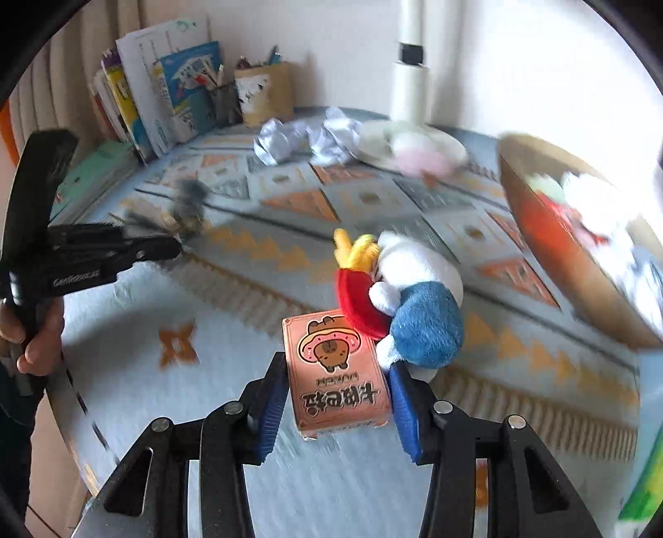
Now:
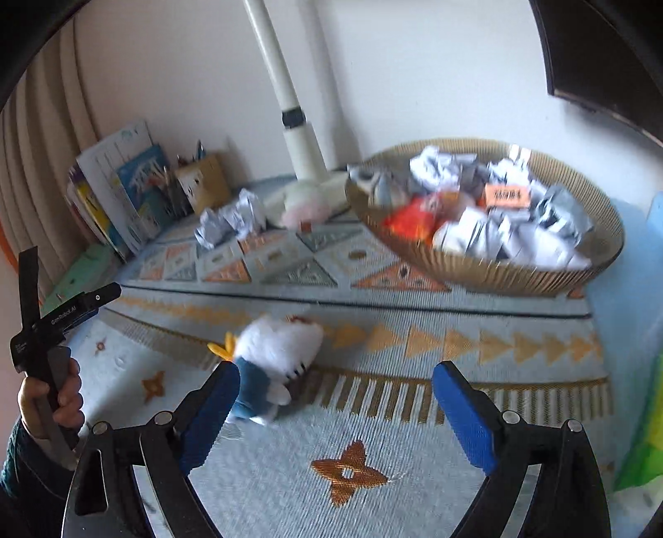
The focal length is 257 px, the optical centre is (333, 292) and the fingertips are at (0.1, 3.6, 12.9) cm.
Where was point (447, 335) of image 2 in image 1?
[560, 356]
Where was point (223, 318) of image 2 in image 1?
[296, 262]
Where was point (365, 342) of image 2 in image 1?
[493, 342]
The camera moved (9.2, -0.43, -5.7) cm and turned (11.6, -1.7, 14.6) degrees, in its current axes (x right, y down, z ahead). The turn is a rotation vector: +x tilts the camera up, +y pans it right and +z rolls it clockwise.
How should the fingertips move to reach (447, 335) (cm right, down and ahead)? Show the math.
Same point in image 1: (560, 356)
Lens distortion: too large to triangulate
Estimated depth ≈ 17.0 cm
Right of the camera ≈ 8.2 cm
Down from the camera ≈ 3.1 cm
Offset = (right, down, depth) − fingertips = (8.2, 3.1, 17.0) − (0.1, 3.6, 12.9) = (8.1, -0.5, 4.1) cm
If I closed now, would that point be between the fingertips? no
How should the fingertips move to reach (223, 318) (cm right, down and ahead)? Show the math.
Same point in image 1: (296, 262)
Lens distortion: too large to triangulate
Estimated depth ≈ 24.2 cm
Right of the camera ≈ -11.2 cm
Down from the camera ≈ 2.6 cm
Offset = (right, down, depth) − fingertips = (-11.2, 2.6, 24.2) − (0.1, 3.6, 12.9) = (-11.3, -1.0, 11.3) cm
If I closed now, would that point be between the fingertips? no
